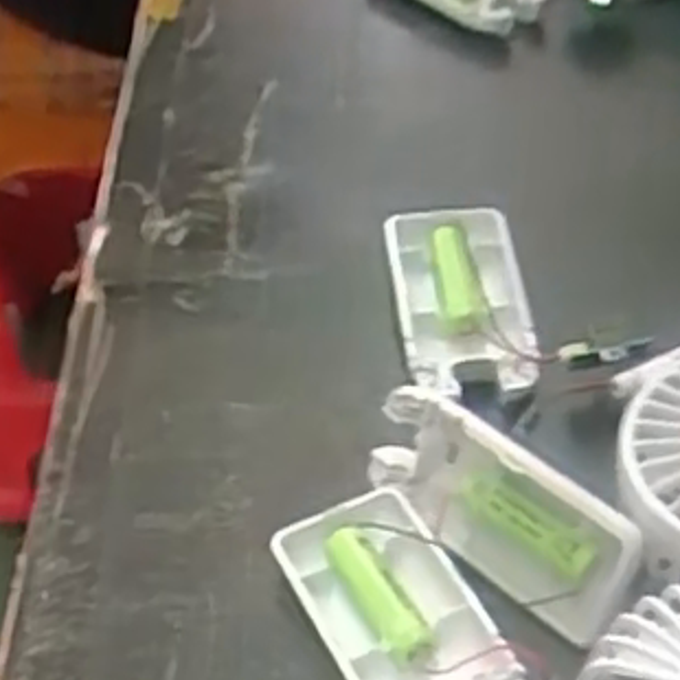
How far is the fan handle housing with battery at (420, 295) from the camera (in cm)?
46.7
